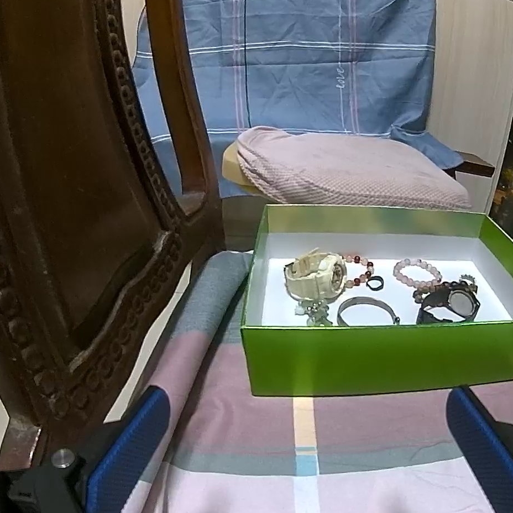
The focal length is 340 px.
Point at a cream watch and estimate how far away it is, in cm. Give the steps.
Pixel: (317, 275)
Opposite edges: (284, 274), (345, 274)
Size in pixels = 345 - 284 = 61 px
Physical size ≈ 6.3 cm
Depth = focal length · physical size / size in pixels = 340 · 6.3 / 61 = 35.1 cm
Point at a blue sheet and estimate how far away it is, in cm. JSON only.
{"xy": [304, 35], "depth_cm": 80.5}
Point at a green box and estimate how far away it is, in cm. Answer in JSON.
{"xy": [406, 357], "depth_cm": 22.9}
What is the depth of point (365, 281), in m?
0.375
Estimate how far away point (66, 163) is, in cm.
13.9
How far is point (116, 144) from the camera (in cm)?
18.4
